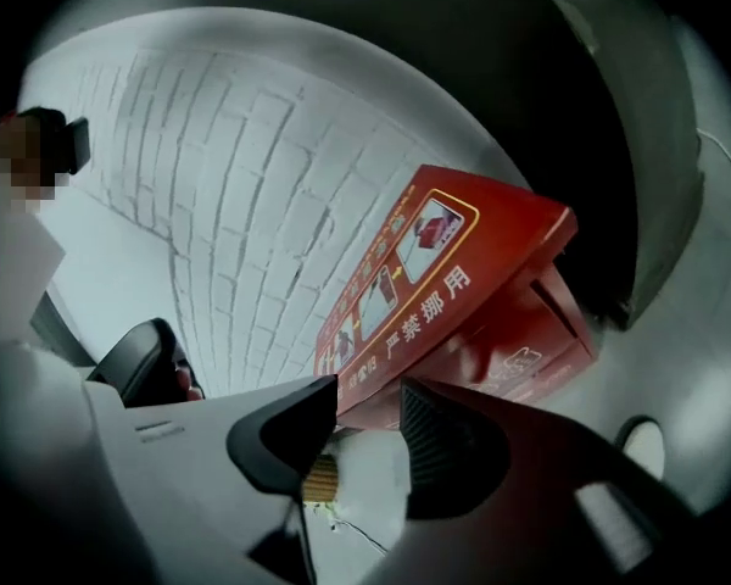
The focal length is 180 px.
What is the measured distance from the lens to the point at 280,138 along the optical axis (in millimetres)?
218

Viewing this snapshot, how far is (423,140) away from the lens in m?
0.23

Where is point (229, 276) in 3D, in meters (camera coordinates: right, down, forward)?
(-0.300, -0.035, 0.356)

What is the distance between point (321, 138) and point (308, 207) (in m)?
0.11

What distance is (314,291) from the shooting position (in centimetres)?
39.0

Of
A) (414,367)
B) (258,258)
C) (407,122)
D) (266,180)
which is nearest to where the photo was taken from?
(414,367)

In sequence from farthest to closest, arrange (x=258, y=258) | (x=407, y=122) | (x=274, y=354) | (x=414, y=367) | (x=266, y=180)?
(x=274, y=354) → (x=258, y=258) → (x=266, y=180) → (x=407, y=122) → (x=414, y=367)

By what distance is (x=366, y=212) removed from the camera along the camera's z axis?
0.30 m

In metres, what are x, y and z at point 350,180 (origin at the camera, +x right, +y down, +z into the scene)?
(-0.026, -0.180, 0.269)

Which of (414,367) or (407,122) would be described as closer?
(414,367)

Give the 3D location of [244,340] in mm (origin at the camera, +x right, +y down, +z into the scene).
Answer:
(-351, 139, 473)

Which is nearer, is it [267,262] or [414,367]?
[414,367]

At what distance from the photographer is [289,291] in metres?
0.39

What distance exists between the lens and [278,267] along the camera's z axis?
353 millimetres

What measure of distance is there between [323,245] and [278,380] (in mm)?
540

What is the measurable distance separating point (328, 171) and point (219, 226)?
231 millimetres

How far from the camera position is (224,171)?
233mm

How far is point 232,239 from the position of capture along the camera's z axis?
1.016ft

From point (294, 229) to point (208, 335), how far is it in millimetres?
453

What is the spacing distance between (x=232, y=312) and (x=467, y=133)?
626 mm

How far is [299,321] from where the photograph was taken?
0.44 m

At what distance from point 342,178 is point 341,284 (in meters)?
0.20

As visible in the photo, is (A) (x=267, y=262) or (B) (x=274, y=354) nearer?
(A) (x=267, y=262)
